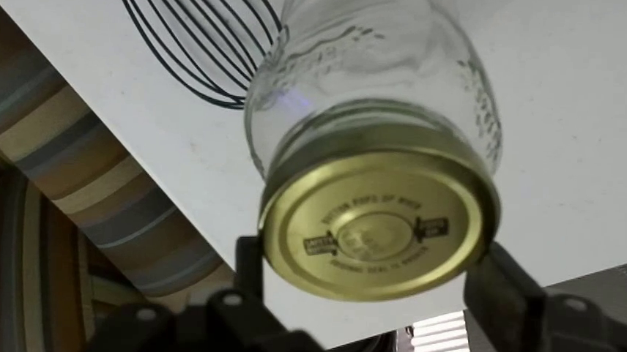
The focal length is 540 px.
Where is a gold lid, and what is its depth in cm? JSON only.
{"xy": [381, 212], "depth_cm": 14.9}
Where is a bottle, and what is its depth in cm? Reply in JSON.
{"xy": [372, 122], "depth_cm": 14.8}
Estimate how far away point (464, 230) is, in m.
0.15
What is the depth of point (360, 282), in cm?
16.2
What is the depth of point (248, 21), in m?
0.30
